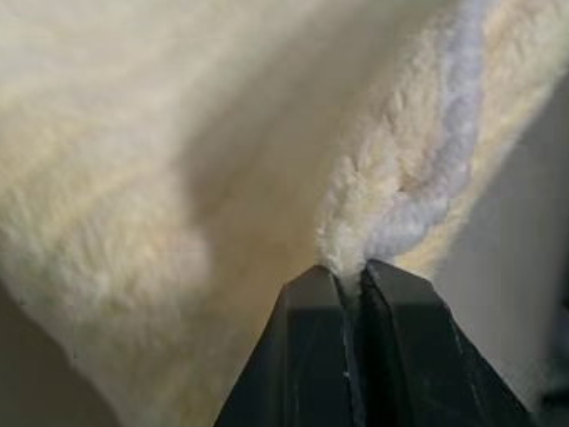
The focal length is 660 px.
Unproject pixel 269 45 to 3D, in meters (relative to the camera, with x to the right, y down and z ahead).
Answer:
(-0.004, -0.041, 0.163)

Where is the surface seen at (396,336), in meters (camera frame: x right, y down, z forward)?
(0.012, 0.014, 0.074)

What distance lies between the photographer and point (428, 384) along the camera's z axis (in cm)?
6.8

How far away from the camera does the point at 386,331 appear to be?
7.5 cm

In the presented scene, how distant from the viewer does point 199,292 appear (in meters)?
0.109

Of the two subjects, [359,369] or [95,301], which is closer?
[359,369]

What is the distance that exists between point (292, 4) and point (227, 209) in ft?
0.243

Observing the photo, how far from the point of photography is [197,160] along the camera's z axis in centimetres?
13.6

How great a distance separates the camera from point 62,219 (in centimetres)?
11.7

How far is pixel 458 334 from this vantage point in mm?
76

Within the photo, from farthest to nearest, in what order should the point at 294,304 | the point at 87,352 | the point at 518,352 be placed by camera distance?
1. the point at 518,352
2. the point at 87,352
3. the point at 294,304

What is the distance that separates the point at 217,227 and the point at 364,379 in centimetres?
4.8

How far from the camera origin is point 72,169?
0.123 metres

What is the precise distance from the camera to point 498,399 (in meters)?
0.068

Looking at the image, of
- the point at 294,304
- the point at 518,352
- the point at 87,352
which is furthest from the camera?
the point at 518,352

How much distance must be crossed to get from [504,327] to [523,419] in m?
0.127

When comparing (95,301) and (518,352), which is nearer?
(95,301)

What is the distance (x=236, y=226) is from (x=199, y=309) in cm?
1.9

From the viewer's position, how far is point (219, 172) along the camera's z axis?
0.132 meters

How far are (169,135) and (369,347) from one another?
77 millimetres

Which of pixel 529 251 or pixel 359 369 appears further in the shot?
pixel 529 251

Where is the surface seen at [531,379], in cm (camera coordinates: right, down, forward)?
(7.0, 4.7, 18.4)
